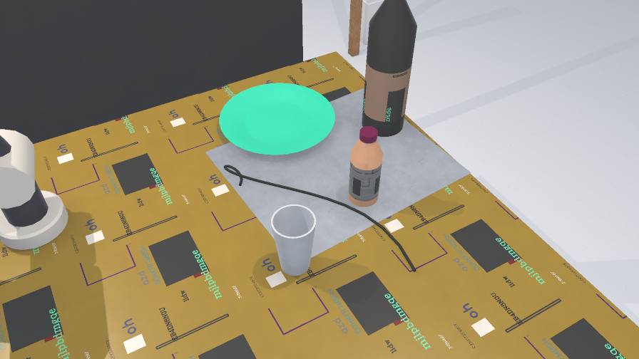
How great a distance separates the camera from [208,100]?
1.254m

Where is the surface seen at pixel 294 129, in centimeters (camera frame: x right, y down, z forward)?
(-5.1, -10.5, 117.7)

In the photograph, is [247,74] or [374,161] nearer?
[374,161]

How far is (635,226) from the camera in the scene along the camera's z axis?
179.3 centimetres

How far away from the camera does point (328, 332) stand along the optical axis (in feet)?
2.770

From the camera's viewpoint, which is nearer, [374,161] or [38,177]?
[374,161]

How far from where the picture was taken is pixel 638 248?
68.09 inches

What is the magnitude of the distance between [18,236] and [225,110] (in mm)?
469

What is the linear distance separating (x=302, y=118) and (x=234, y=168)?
0.201 m

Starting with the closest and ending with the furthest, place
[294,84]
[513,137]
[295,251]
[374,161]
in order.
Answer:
[295,251]
[374,161]
[294,84]
[513,137]

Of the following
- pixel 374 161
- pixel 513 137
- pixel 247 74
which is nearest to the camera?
pixel 374 161

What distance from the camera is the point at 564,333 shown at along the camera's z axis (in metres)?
0.846

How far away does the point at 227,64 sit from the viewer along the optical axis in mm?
1503

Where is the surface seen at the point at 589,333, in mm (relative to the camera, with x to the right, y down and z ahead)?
(405, 231, 845)

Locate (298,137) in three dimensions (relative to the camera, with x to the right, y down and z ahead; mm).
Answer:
(-43, -87, 1160)

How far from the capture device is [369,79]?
3.592ft

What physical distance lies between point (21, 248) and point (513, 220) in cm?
84.9

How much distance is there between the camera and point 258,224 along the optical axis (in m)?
0.995

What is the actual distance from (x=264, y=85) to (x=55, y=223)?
0.531 meters

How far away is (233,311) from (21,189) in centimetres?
38.0

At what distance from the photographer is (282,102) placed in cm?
124.2

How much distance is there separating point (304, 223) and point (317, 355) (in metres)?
0.203

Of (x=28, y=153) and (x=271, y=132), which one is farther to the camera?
(x=271, y=132)
